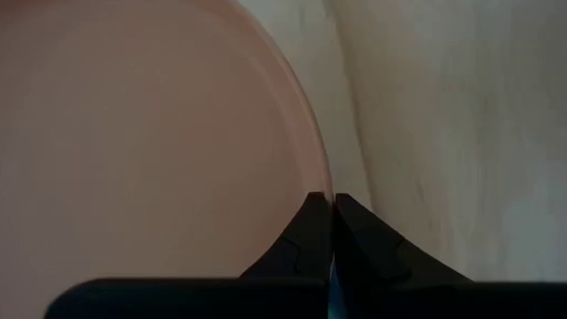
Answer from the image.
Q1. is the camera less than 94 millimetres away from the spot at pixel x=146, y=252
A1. nope

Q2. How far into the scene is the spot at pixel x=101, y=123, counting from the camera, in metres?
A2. approximately 0.143 metres

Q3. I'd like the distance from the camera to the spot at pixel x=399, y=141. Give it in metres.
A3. approximately 0.206 metres

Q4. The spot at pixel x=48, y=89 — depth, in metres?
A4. approximately 0.147 metres

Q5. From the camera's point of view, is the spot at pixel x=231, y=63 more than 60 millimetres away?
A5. yep

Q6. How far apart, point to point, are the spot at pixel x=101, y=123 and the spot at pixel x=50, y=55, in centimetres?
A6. approximately 3.5 centimetres

